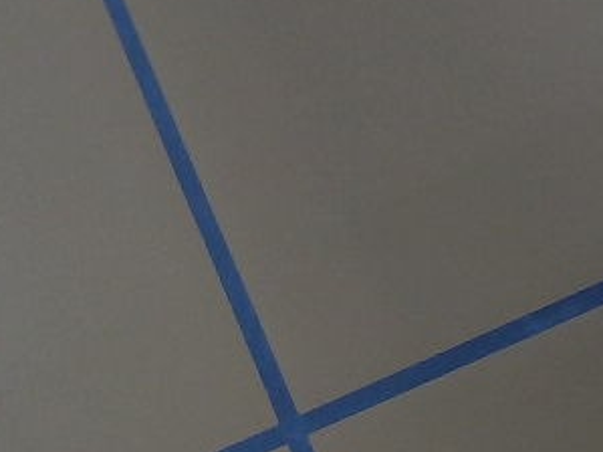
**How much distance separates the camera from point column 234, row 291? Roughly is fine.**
Approximately 45 cm.

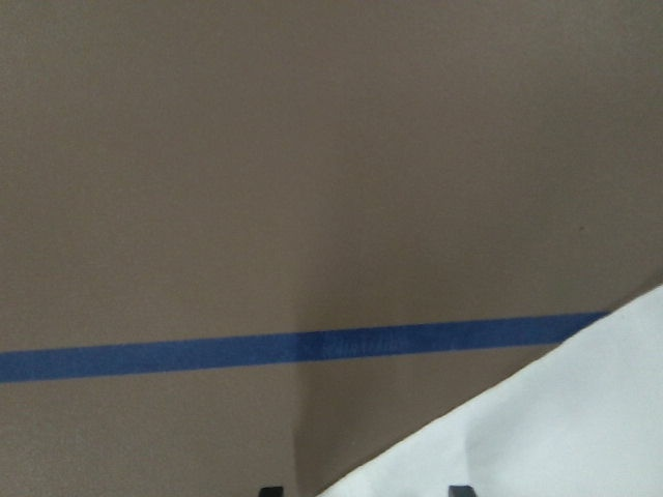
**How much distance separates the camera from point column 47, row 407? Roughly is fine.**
Approximately 16 cm.

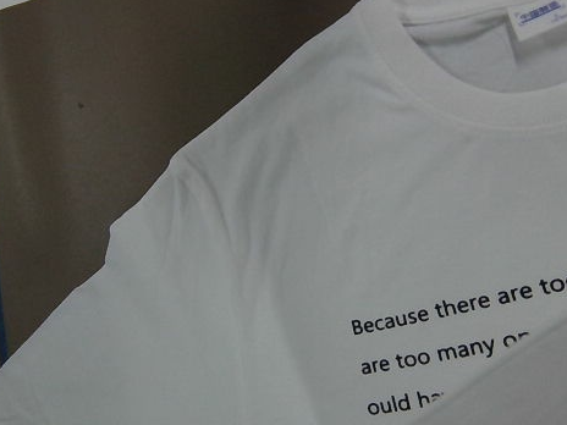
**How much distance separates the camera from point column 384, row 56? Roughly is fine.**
Approximately 34 cm.

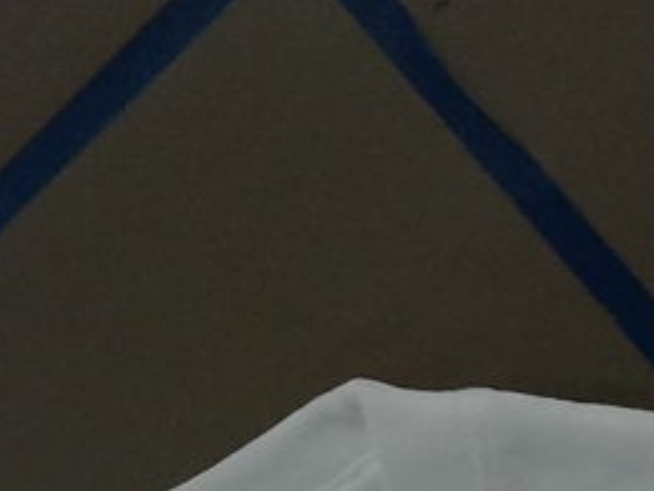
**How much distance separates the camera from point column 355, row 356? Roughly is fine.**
Approximately 26 cm.

